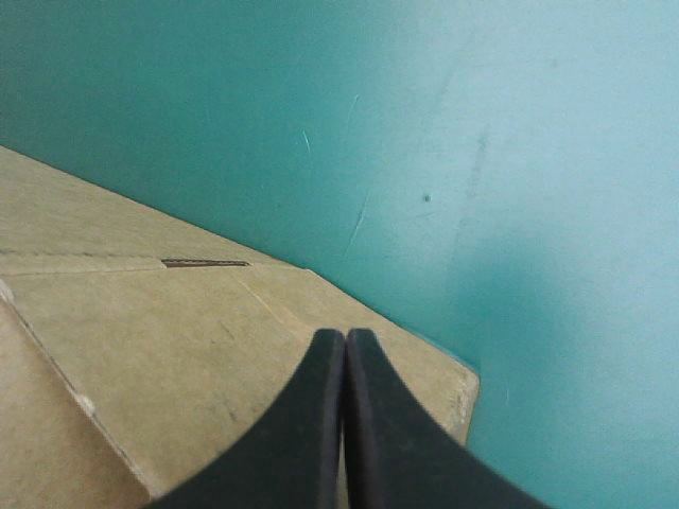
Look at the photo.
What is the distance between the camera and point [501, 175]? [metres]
0.260 metres
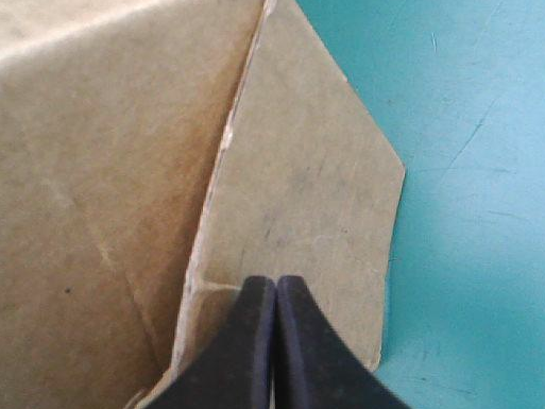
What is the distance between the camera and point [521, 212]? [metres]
0.251 metres
